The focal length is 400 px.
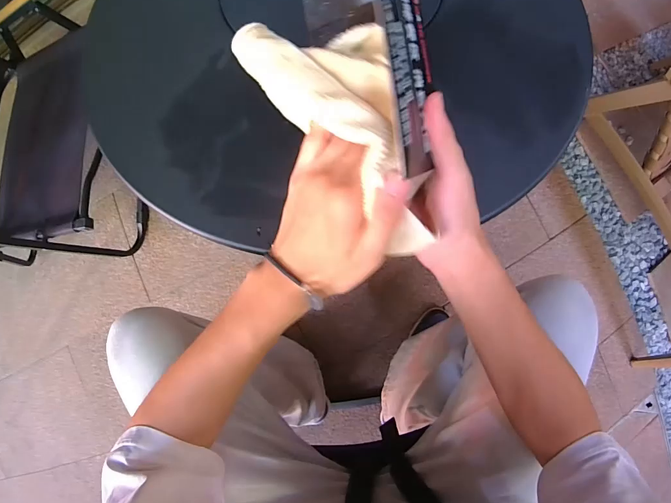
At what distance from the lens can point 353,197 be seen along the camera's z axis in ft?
0.837

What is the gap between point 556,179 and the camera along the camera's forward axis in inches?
34.28

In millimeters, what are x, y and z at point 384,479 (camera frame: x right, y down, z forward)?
(63, 303, 462)

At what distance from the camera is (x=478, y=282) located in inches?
11.65

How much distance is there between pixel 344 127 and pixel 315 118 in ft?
0.087

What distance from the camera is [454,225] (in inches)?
10.94

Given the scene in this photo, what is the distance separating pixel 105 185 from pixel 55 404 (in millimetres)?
648

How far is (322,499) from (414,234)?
0.343 metres

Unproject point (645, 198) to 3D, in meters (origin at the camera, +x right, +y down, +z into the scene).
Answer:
(0.581, -0.084, 0.574)

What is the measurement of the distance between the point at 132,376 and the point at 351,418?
60.0 cm

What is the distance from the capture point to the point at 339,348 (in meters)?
0.885

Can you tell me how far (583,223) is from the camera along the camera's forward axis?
851mm

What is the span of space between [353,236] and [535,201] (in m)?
0.774

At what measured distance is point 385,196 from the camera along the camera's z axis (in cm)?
24.9

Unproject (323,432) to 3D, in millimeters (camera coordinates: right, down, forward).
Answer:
(-27, 411, 834)

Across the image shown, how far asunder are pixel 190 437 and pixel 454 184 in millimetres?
296

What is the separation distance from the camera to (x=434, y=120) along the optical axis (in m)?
0.253

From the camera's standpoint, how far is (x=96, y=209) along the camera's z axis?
89.8 cm
